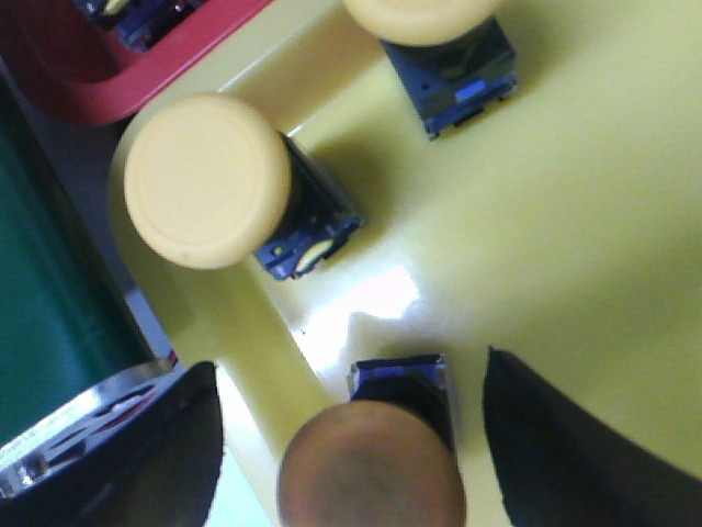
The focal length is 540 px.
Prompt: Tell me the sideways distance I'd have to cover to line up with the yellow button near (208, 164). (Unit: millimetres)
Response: 32 mm to the left.

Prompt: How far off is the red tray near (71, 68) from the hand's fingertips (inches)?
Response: Distance is 6.0 in.

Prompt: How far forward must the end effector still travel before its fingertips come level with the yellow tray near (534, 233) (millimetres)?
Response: Looks like 63 mm.

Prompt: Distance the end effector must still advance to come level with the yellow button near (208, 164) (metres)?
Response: 0.017 m along the approach axis.

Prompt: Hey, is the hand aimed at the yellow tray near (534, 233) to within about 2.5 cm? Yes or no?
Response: no

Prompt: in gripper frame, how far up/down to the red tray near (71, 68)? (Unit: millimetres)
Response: You'd move 65 mm up.

